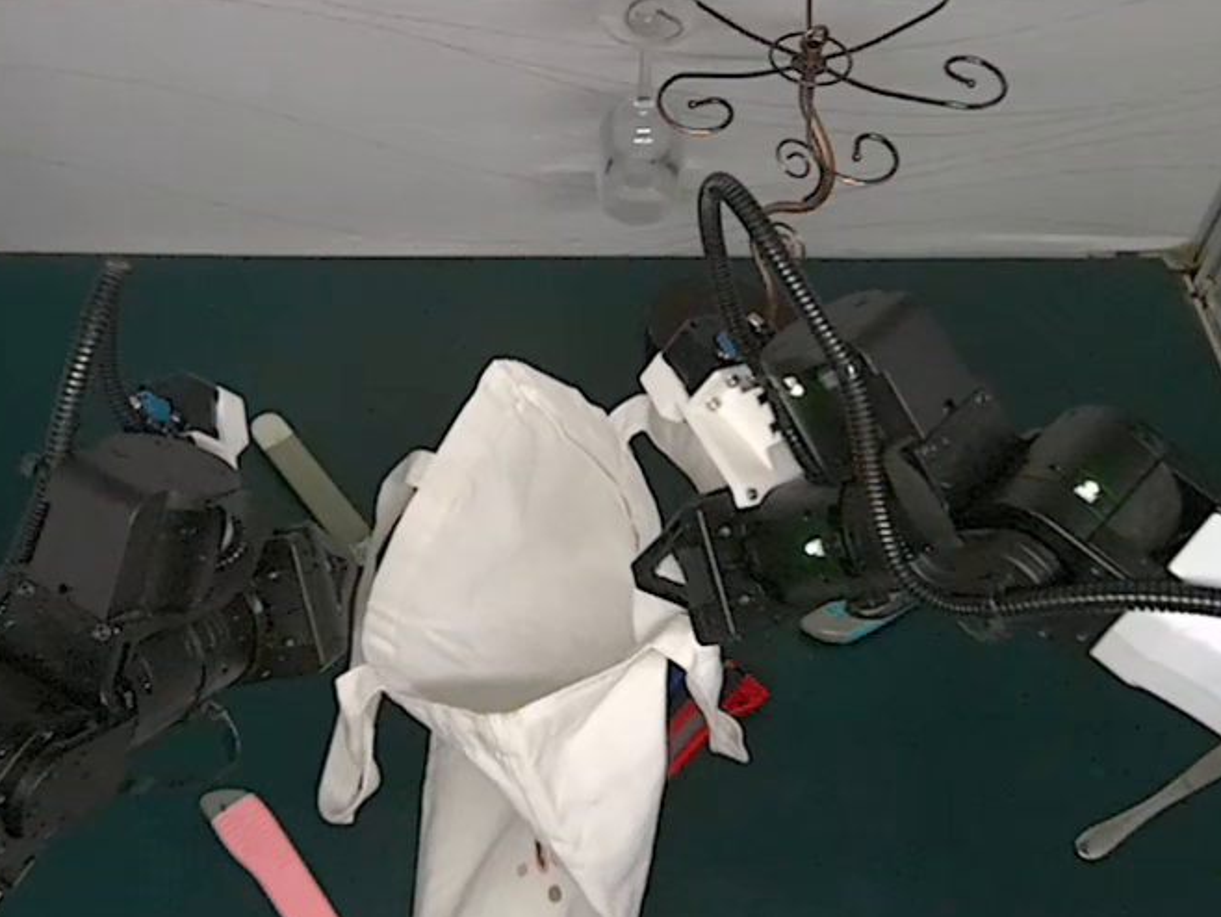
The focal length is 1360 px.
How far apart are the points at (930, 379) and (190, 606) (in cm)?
30.4
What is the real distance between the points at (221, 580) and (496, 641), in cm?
32.2
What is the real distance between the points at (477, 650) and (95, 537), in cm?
36.2
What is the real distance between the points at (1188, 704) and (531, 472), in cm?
45.5
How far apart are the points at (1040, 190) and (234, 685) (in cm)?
91.1
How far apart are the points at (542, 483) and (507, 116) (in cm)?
40.2
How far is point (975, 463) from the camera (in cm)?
53.7
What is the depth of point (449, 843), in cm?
87.8
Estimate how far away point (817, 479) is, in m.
0.55
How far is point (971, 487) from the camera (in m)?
0.54
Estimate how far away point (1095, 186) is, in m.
1.22
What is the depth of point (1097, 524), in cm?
48.2
